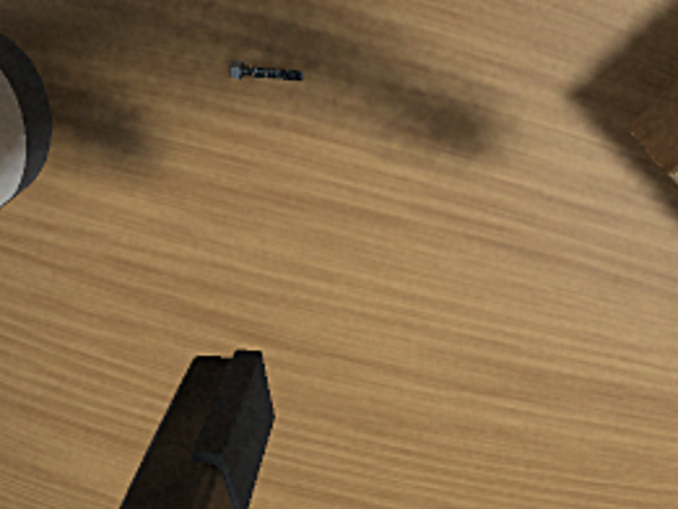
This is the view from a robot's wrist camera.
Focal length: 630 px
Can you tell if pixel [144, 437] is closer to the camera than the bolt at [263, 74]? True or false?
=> false
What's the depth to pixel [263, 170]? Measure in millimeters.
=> 176
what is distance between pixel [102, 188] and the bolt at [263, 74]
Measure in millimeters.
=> 65
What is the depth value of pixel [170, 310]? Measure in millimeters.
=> 204
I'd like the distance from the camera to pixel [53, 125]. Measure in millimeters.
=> 177
